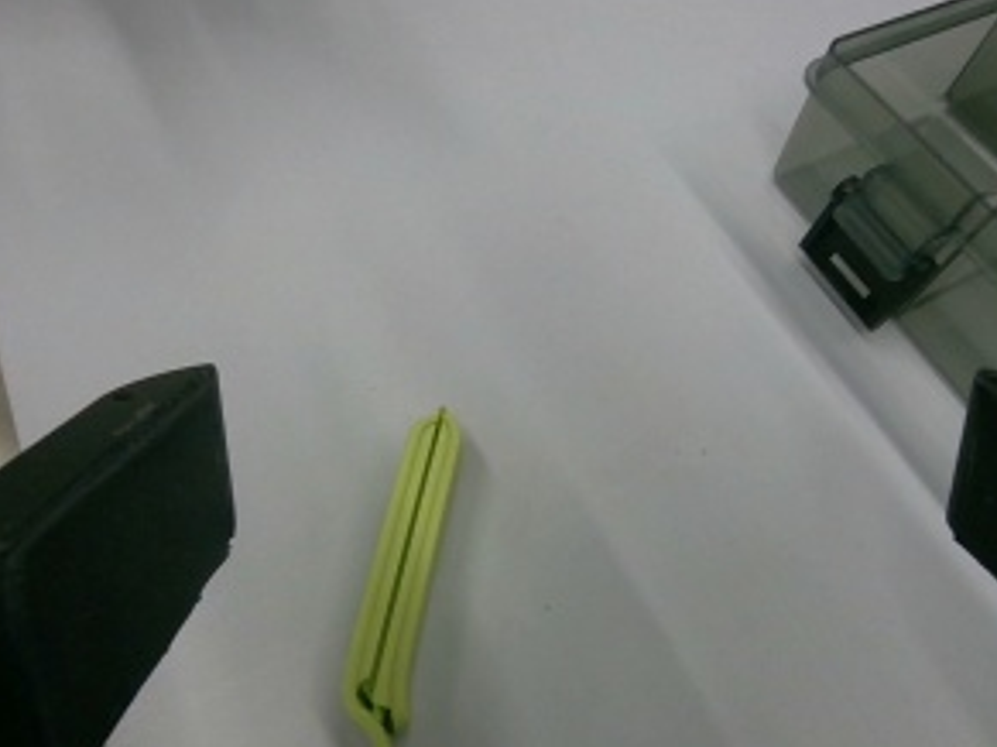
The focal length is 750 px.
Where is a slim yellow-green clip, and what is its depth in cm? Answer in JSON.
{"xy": [405, 584], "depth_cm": 12.9}
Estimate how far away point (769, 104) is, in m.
0.211
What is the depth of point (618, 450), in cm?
15.7
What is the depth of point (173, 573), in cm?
7.4
